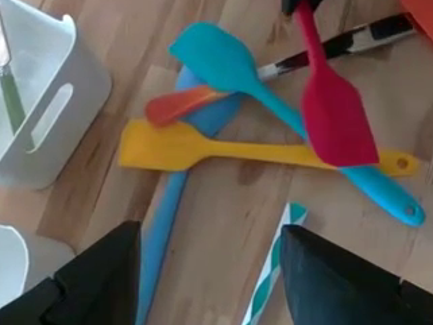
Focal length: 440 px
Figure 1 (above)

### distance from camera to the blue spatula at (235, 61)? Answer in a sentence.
The blue spatula at (235, 61) lies at roughly 321mm from the camera.

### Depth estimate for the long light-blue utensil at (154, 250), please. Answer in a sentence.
Along the camera's viewing axis, the long light-blue utensil at (154, 250) is 321mm out.

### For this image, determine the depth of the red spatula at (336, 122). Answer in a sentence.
Judging by eye, the red spatula at (336, 122) is 272mm from the camera.

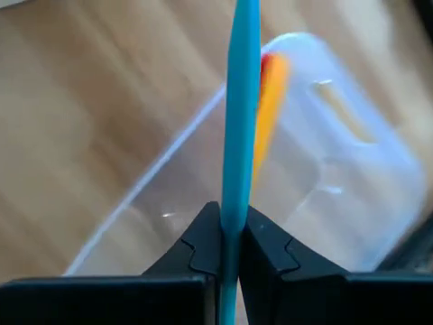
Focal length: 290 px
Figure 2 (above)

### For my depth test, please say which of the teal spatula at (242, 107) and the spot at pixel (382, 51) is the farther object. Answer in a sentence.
Ranking the teal spatula at (242, 107) and the spot at pixel (382, 51) by depth, the farther comes out as the spot at pixel (382, 51).

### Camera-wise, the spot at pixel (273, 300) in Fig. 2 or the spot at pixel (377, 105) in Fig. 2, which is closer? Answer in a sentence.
Out of the spot at pixel (273, 300) in Fig. 2 and the spot at pixel (377, 105) in Fig. 2, closest to the camera is the spot at pixel (273, 300) in Fig. 2.

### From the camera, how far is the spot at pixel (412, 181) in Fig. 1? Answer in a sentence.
In camera coordinates, the spot at pixel (412, 181) in Fig. 1 has a depth of 307mm.

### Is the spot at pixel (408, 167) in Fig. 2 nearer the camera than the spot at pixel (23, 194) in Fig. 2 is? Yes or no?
no

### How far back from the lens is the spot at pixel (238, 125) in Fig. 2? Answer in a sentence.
The camera is separated from the spot at pixel (238, 125) in Fig. 2 by 78mm.

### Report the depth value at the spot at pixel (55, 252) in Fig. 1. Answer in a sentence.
The spot at pixel (55, 252) in Fig. 1 has a depth from the camera of 311mm.

